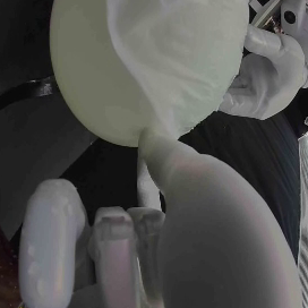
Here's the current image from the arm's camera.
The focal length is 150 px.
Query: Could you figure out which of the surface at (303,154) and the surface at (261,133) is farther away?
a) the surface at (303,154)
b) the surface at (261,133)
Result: a
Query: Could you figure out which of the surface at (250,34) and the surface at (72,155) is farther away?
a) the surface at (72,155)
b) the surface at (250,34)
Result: a
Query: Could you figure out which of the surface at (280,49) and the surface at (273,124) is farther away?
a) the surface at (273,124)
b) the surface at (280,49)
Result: a
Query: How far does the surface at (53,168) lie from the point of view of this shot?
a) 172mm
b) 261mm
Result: b
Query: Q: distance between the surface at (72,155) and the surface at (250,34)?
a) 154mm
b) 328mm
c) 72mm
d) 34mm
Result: b
